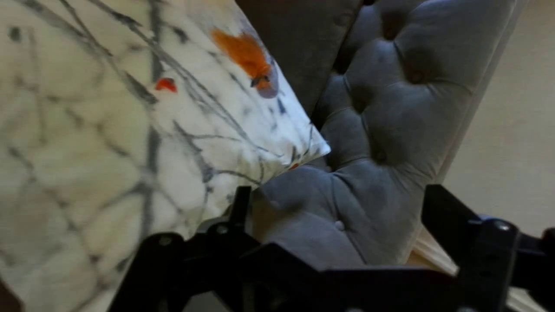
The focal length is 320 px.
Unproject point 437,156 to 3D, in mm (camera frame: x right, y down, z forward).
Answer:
(284, -4, 574)

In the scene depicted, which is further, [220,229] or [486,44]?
[486,44]

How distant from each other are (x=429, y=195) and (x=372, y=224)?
0.464 metres

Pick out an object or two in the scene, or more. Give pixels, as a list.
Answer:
- pillow (130, 130)

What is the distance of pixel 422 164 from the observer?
583mm

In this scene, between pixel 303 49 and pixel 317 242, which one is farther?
pixel 303 49

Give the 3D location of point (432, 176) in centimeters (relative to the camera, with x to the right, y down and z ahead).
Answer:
(27.5, 3.3, 57.5)

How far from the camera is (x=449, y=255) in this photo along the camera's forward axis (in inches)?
5.33

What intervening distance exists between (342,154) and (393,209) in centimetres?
16.3

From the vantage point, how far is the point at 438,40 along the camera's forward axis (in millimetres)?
591

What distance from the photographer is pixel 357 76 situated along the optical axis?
28.12 inches

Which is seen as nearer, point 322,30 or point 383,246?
point 383,246

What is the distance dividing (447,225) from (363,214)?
0.482 meters

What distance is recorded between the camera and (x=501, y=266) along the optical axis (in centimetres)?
8.7

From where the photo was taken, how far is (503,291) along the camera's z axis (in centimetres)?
7.6

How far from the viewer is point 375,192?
0.611 metres

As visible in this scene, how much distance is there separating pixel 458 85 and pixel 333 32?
0.304m

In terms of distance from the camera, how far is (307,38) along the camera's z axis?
707mm
